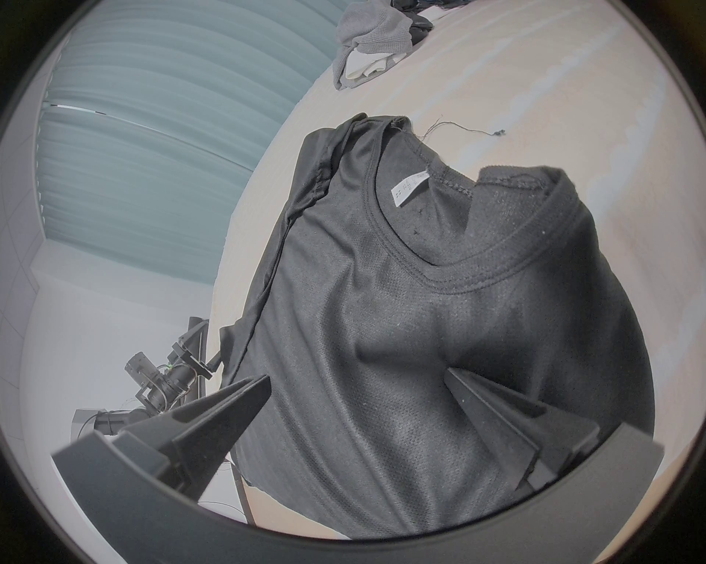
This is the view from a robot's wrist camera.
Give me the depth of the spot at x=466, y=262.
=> 8.5 cm
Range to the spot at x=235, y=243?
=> 66.3 cm
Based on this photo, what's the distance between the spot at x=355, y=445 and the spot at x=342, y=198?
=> 20.4 cm
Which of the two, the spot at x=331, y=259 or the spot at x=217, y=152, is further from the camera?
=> The spot at x=217, y=152
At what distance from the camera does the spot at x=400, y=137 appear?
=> 14.1 cm
